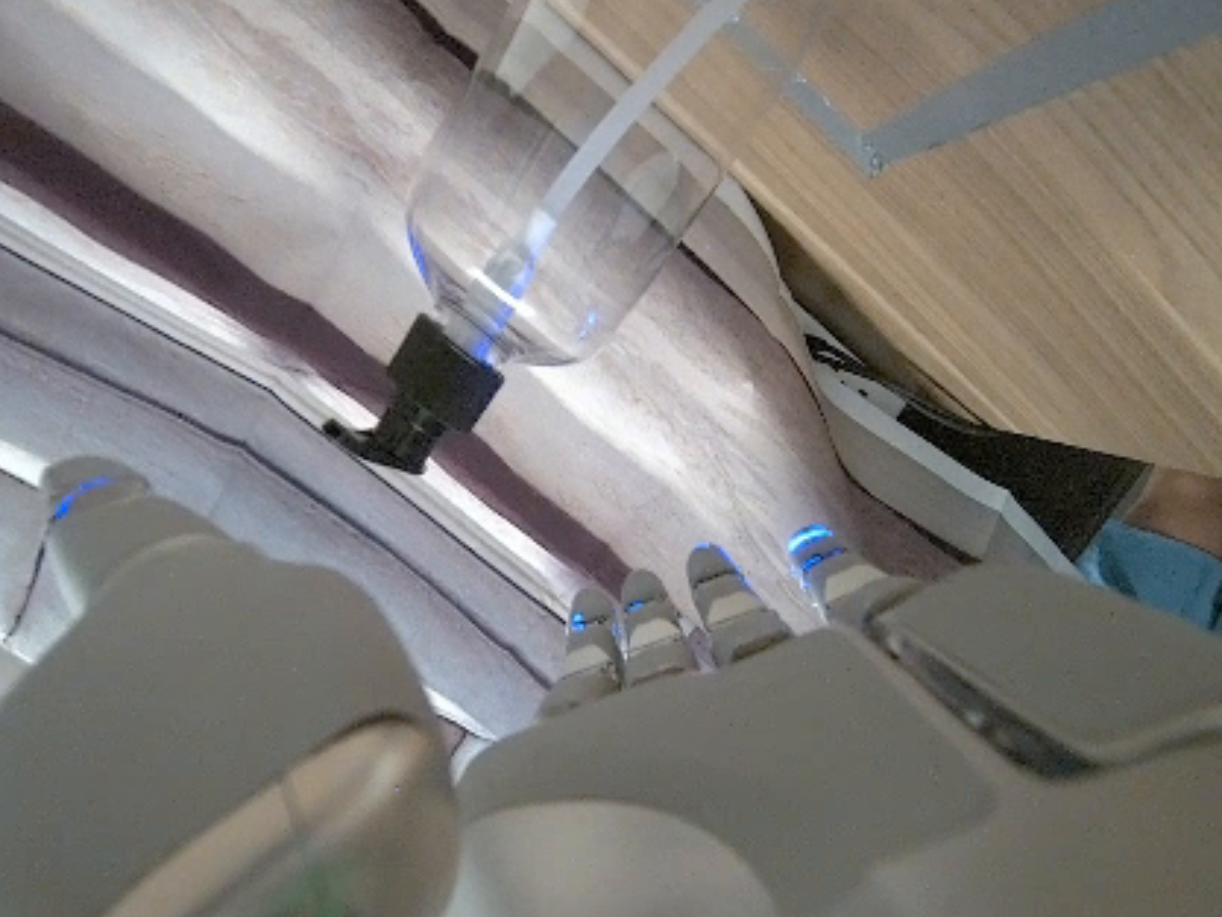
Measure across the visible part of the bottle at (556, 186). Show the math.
Actual span ~ 6.7 cm
Edges: (445, 122), (669, 251)
Span in the image = sqrt((669 - 445)**2 + (251 - 122)**2) = 258 px
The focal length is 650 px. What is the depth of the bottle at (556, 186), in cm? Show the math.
Depth = focal length * actual span / span in the image = 650 * 6.7 / 258 = 16.9 cm
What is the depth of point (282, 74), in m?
0.336
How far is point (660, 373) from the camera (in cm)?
38.8
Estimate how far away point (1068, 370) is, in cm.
31.3
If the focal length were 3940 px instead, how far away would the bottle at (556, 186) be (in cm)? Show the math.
Depth = focal length * actual span / span in the image = 3940 * 6.7 / 258 = 102.3 cm
